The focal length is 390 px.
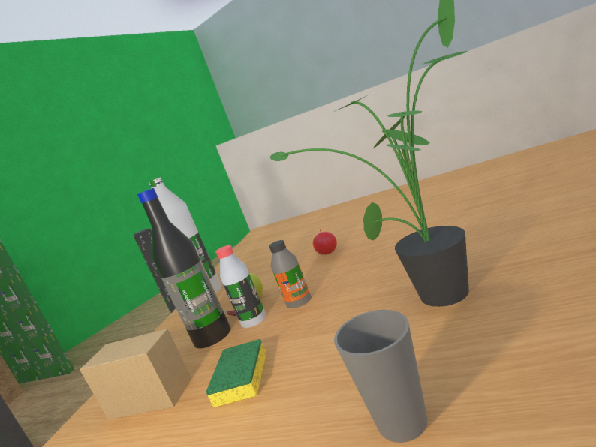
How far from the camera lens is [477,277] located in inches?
24.68

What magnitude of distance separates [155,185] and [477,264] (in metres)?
0.709

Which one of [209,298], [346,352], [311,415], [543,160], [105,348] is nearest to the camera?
[346,352]

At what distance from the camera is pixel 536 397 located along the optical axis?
382 millimetres

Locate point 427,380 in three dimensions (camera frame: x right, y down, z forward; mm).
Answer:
(149, 181, 454)

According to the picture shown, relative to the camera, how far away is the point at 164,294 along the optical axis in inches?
85.20

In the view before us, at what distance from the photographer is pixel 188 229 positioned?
0.947 metres

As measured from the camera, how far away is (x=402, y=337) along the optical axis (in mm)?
356

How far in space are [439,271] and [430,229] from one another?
0.096m

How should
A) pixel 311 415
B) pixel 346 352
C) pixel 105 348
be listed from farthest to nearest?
pixel 105 348
pixel 311 415
pixel 346 352

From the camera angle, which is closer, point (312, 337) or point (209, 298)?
point (312, 337)

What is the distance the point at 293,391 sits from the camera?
51.8 cm

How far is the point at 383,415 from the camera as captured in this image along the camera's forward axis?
0.379 metres

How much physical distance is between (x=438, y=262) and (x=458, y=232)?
66mm

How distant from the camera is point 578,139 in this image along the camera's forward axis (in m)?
1.138

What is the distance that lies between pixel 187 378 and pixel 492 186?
85.3 centimetres

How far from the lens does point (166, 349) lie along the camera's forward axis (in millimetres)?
601

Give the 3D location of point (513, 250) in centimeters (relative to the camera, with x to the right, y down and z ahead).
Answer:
(36.5, 4.5, 66.8)

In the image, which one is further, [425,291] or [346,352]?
[425,291]

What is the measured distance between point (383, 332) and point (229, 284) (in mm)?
372

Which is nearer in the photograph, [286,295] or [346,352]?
[346,352]

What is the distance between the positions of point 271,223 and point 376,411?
3.766 ft

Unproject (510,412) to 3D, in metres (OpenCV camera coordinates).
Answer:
(0.204, 0.181, 0.377)
